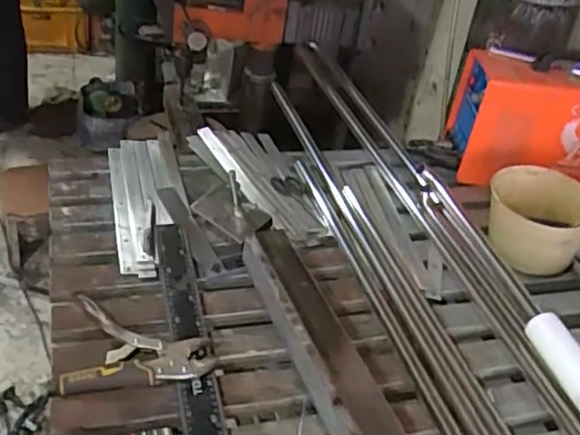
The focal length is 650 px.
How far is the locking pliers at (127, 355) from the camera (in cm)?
86.5
